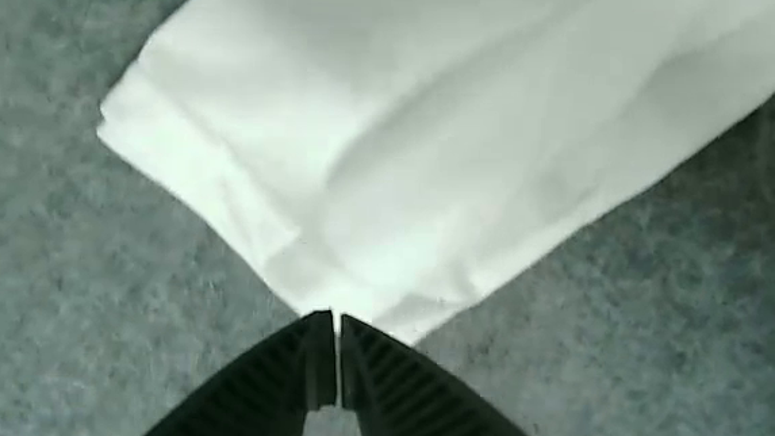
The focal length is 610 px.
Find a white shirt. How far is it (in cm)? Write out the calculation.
Position in the image: (480, 102)
Edges: (102, 121), (737, 121)
Span in the image = 737 - 102 = 635 px
True span ≈ 20.3 cm
Distance = focal length × true span / span in the image = 610 × 20.3 / 635 = 19.5 cm
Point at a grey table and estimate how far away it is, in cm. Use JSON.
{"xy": [49, 306], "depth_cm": 23.3}
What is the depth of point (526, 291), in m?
0.210
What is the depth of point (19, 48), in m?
0.203
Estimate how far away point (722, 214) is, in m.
0.194
